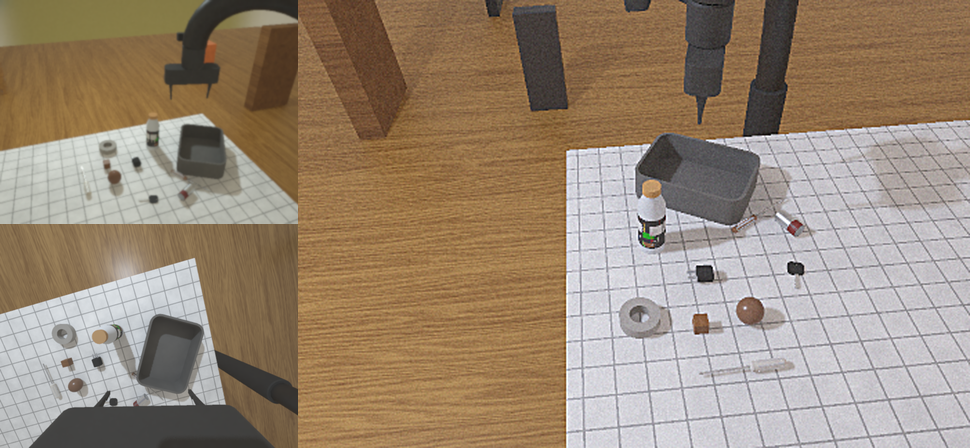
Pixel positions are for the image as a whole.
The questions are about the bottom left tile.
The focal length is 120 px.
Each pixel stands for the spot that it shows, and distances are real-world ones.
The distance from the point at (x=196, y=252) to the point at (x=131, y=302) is forty-two inches.
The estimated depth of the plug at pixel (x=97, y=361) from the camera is fourteen inches.
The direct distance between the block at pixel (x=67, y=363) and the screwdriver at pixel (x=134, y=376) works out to nine inches.
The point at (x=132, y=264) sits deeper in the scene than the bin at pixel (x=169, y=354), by twenty-six inches.
